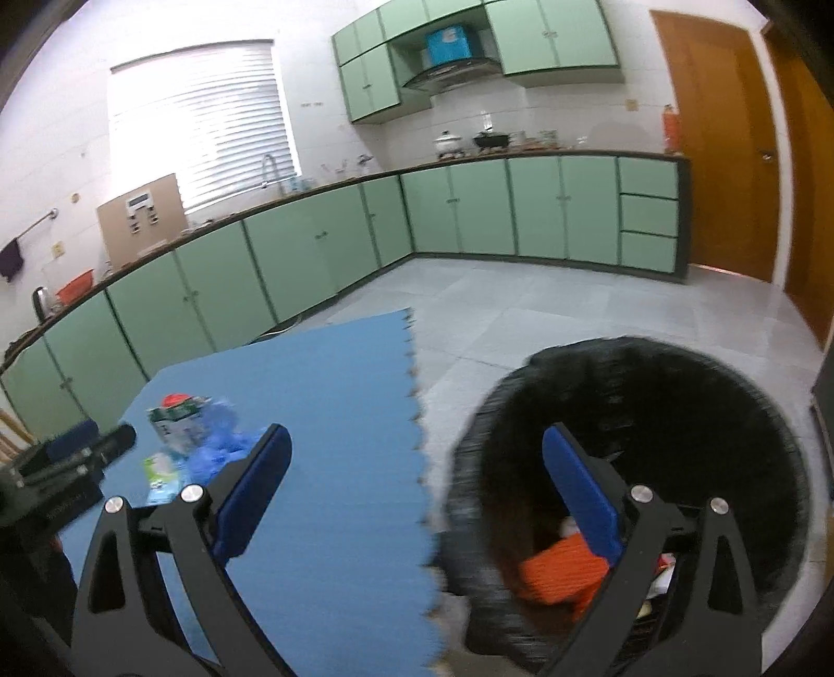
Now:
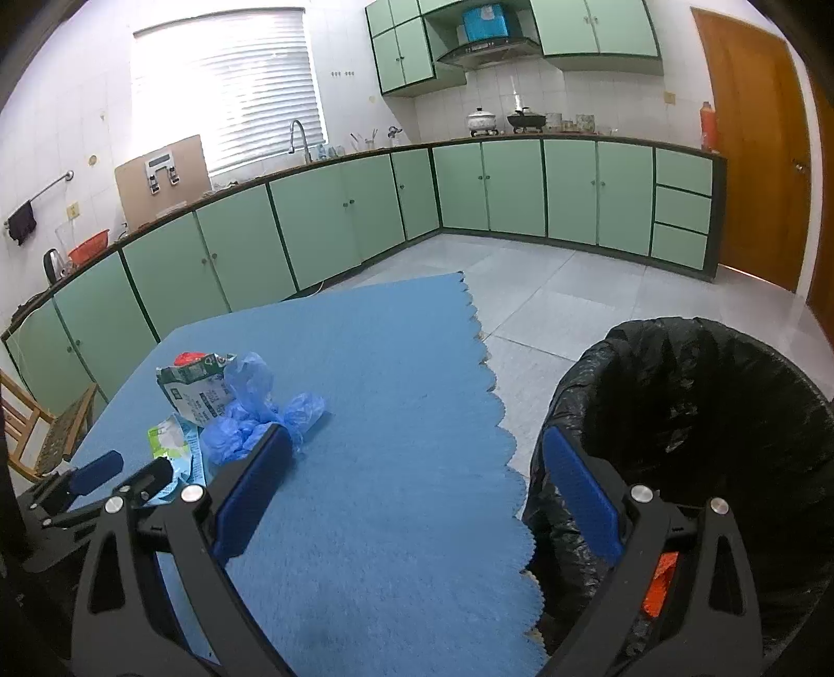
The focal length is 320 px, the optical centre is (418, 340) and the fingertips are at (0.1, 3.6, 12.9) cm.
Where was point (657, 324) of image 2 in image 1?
[578, 347]
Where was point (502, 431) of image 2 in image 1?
[418, 453]
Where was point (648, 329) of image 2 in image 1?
[565, 355]
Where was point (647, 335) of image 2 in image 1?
[564, 360]
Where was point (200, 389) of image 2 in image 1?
[185, 425]
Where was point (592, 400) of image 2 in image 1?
[500, 425]
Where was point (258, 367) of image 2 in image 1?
[226, 408]
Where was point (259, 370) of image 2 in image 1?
[227, 410]
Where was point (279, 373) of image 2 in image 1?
[244, 412]
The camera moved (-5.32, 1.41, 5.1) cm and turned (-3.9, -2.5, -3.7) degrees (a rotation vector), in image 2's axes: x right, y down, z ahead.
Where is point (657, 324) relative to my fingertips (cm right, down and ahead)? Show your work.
Match in image 1: (578, 347)
Lens distortion: too large to triangulate
Depth by eye ≈ 24.7 cm
Right of the camera ≈ 23.3 cm
Down from the camera ≈ -1.6 cm
From the fingertips = (right, down, depth) - fingertips = (23.3, -1.6, 24.7) - (0.1, 3.6, 12.9) = (23.2, -5.2, 11.8) cm
If I closed now, would that point be between the fingertips? no
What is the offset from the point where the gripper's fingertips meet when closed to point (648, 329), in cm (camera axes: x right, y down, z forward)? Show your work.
Match in image 1: (565, 355)
Lens distortion: too large to triangulate
Depth by eye ≈ 24.4 cm
Right of the camera ≈ 21.7 cm
Down from the camera ≈ -1.0 cm
From the fingertips = (right, down, depth) - fingertips = (21.7, -1.0, 24.4) - (0.1, 3.6, 12.9) = (21.6, -4.6, 11.5) cm
If I closed now, would that point be between the fingertips? no
